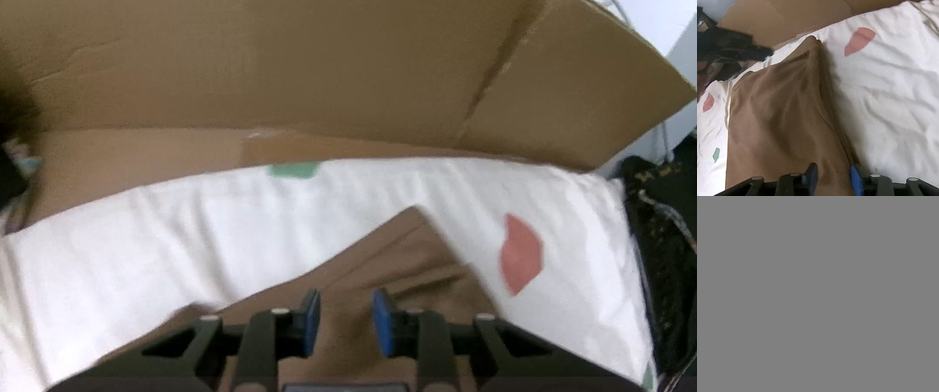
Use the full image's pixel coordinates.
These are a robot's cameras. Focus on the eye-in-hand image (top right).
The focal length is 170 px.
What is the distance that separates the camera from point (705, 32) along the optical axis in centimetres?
21.9

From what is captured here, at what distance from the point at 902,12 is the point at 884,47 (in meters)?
0.093

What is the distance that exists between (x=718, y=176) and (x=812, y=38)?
38.0 centimetres

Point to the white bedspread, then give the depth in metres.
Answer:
(908,98), 0.183 metres

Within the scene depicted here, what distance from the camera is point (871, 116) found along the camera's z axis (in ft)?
0.658

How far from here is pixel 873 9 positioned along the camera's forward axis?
34.4cm

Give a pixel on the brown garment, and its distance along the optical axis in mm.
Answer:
(781, 117), 274 mm

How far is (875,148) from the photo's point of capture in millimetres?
174

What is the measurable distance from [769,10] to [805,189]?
20.33 inches

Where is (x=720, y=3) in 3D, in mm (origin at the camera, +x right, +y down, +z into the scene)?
(-371, -371, 510)

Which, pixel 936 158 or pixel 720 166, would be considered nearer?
pixel 936 158

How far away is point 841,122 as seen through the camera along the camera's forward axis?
0.222 meters

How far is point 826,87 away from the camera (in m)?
0.261

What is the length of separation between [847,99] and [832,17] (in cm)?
27.5

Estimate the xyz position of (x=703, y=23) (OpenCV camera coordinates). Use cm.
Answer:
(-48.5, -33.4, 57.4)

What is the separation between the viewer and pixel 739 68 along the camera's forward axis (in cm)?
65.3

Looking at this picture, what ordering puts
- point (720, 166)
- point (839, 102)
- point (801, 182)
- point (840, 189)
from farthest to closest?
point (720, 166) > point (839, 102) > point (840, 189) > point (801, 182)

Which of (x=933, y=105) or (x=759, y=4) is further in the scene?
(x=759, y=4)

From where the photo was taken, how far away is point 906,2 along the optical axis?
0.261 metres
